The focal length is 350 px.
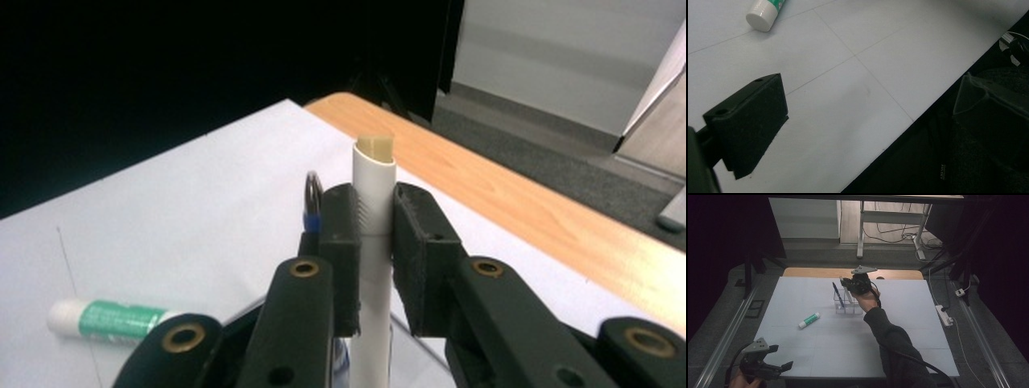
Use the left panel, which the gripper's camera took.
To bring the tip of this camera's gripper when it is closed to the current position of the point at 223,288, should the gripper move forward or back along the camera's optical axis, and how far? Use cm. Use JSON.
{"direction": "forward", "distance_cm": 15.9}

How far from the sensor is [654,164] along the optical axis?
131.7 cm

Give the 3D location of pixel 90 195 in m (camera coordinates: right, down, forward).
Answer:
(-0.264, 0.001, 0.365)

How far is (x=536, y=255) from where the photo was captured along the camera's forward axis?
0.276m

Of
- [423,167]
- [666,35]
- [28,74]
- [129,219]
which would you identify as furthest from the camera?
[666,35]

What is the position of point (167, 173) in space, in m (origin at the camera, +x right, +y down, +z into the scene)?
(-0.192, -0.022, 0.385)

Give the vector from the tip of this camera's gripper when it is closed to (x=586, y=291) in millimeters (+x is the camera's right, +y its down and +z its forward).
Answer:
(166, 64, 138)

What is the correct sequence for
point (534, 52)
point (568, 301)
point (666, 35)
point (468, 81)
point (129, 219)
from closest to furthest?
point (568, 301) → point (129, 219) → point (666, 35) → point (534, 52) → point (468, 81)

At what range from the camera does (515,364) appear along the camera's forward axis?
47mm

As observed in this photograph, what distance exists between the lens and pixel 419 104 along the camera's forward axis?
137.9 centimetres

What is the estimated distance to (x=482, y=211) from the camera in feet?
1.122

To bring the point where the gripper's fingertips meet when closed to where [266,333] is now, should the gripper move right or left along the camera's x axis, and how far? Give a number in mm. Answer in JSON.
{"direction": "left", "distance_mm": 20}

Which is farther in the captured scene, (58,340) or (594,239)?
(594,239)

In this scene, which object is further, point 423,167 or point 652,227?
point 652,227

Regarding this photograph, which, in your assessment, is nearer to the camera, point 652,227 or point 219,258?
point 219,258

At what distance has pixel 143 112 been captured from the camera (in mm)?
746

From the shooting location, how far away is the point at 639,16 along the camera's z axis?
113.6cm

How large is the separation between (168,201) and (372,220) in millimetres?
316

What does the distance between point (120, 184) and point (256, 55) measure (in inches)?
26.49

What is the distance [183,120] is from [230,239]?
24.79 inches

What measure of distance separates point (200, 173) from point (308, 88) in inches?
33.94

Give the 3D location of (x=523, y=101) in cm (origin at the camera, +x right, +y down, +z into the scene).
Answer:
(80.3, -41.1, 155.4)

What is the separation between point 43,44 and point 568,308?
79.0 cm

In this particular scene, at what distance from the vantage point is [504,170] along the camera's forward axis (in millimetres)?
384

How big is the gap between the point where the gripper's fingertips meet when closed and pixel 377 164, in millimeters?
28

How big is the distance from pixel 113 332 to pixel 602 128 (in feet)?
5.491

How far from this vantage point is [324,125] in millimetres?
438
